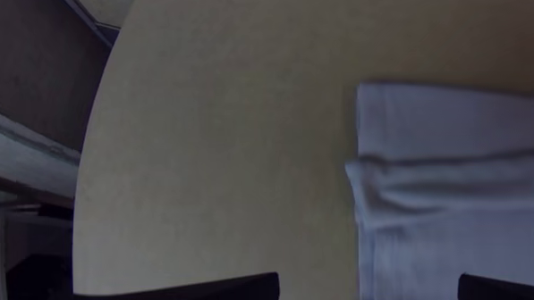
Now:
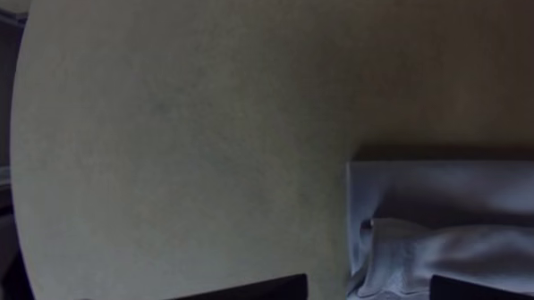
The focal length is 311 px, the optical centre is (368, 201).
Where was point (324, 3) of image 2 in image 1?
[343, 20]
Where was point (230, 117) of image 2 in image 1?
[288, 69]
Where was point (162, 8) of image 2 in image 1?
[248, 17]
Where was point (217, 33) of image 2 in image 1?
[283, 31]
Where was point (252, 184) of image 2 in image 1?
[298, 102]
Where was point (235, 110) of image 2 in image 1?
[292, 66]
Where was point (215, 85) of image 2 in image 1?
[281, 54]
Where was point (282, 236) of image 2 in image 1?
[313, 131]
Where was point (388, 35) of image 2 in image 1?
[378, 34]
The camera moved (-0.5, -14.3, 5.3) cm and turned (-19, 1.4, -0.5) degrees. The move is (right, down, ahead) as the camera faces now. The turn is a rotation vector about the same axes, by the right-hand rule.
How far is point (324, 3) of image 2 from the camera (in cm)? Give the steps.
In image 1: (343, 20)
Lens distortion: too large to triangulate
Depth: about 13.0 cm
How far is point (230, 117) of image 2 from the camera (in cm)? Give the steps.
In image 1: (288, 69)
Lens distortion: too large to triangulate
Depth: about 13.5 cm
